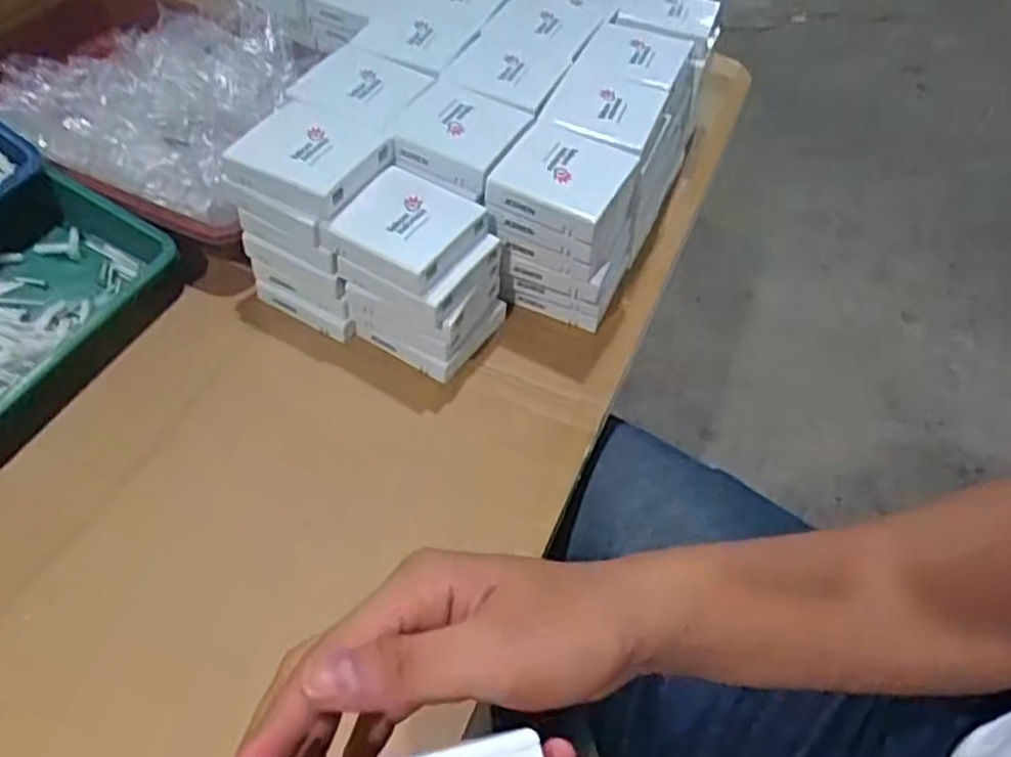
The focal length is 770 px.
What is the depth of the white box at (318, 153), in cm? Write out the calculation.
Edges: (222, 169), (392, 143)
True size ~ 12.1 cm
Apparent size = sqrt((392 - 222)**2 + (169 - 143)**2) = 172 px
Distance from the camera = focal length * true size / apparent size = 770 * 12.1 / 172 = 54.2 cm
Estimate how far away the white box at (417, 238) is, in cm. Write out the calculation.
Edges: (352, 200), (462, 257)
True size ~ 8.7 cm
Apparent size = sqrt((462 - 352)**2 + (257 - 200)**2) = 124 px
Distance from the camera = focal length * true size / apparent size = 770 * 8.7 / 124 = 54.0 cm
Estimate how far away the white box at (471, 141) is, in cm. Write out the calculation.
Edges: (401, 113), (501, 159)
True size ~ 8.3 cm
Apparent size = sqrt((501 - 401)**2 + (159 - 113)**2) = 110 px
Distance from the camera = focal length * true size / apparent size = 770 * 8.3 / 110 = 58.1 cm
